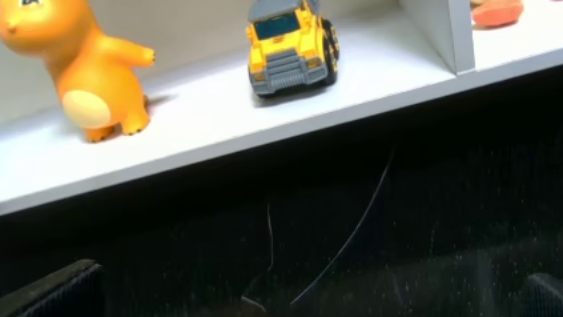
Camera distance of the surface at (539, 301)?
The surface at (539, 301) sits about 0.089m away.

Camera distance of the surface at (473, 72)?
The surface at (473, 72) sits about 0.275m away.

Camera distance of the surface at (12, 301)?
The surface at (12, 301) sits about 0.078m away.

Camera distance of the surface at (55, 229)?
The surface at (55, 229) sits about 0.461m away.

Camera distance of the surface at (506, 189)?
The surface at (506, 189) sits about 0.304m away.

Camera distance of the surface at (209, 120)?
The surface at (209, 120) sits about 0.342m away.

